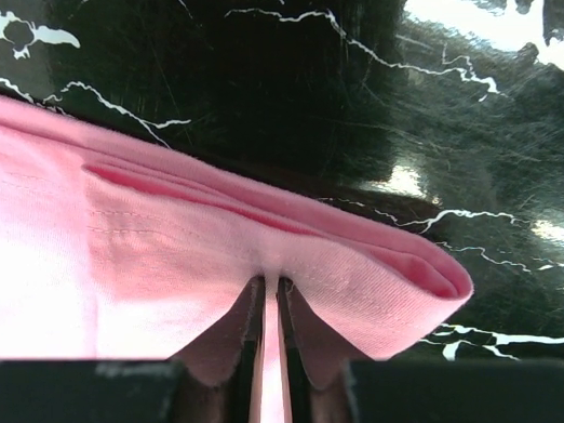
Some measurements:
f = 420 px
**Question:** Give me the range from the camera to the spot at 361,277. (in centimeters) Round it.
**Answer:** roughly 13 cm

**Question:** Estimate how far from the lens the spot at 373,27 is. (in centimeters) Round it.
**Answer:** roughly 10 cm

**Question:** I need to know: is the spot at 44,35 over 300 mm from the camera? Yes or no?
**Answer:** no

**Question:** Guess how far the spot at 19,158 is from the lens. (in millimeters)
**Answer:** roughly 123 mm

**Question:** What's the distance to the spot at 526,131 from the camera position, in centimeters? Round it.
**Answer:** roughly 11 cm

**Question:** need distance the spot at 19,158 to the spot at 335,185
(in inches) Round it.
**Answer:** roughly 4 in

